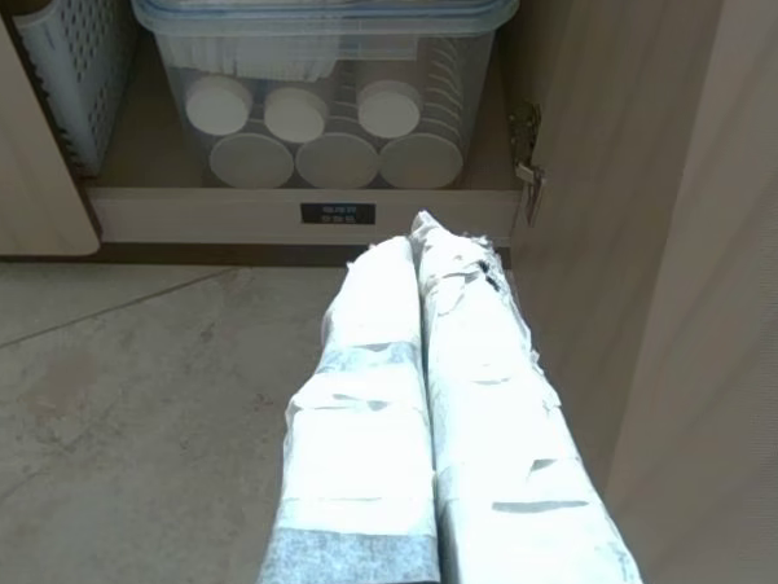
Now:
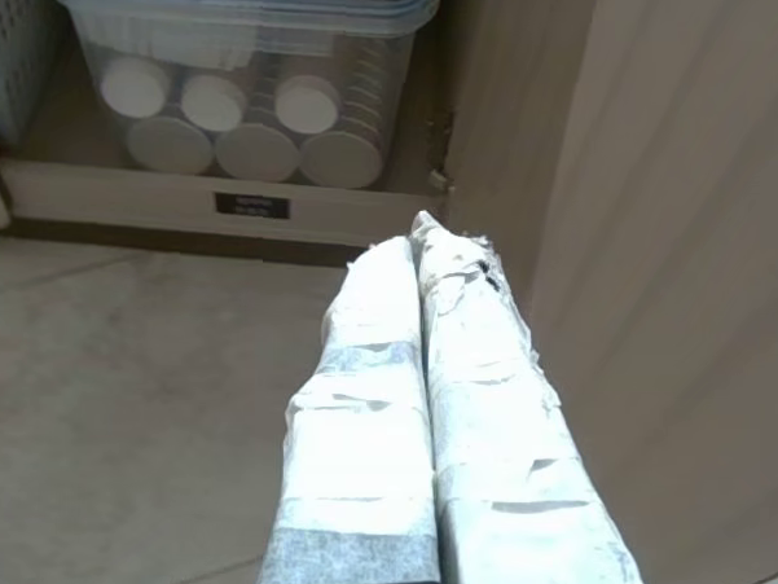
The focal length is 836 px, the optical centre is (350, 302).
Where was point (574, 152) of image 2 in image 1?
[710, 133]
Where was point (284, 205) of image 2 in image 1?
[369, 210]
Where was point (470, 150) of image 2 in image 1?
[565, 142]
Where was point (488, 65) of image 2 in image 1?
[584, 55]
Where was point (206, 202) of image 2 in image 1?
[292, 214]
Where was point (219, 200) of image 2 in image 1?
[305, 210]
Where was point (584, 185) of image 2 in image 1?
[726, 166]
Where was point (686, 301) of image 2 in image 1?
out of view
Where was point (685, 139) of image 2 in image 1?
out of view
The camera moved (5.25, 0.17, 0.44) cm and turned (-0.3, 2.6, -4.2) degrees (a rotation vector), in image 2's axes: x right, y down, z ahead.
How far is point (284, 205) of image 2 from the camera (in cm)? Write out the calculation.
In image 1: (369, 210)
Lens distortion: small
Without the rotation = (369, 210) rotated by (0.3, -2.6, 4.2) degrees = (338, 206)
Parallax in x = 338 - 284 = 54 px
Pixels from centre = 338 - 350 = -12 px
Depth = (focal length · move right - pixels from centre · move ahead) / parallax = (836 · 5.25 - (-12) · 0.44) / 54 = (4389 - (-5.28)) / 54 = 4394.28 / 54 = 81.4 cm
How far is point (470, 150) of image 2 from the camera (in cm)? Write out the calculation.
In image 1: (565, 142)
Lens distortion: small
Without the rotation = (565, 142) rotated by (0.3, -2.6, 4.2) degrees = (536, 154)
Parallax in x = 536 - 470 = 66 px
Pixels from centre = 536 - 350 = 186 px
Depth = (focal length · move right - pixels from centre · move ahead) / parallax = (836 · 5.25 - 186 · 0.44) / 66 = (4389 - 81.84) / 66 = 4307.16 / 66 = 65.3 cm
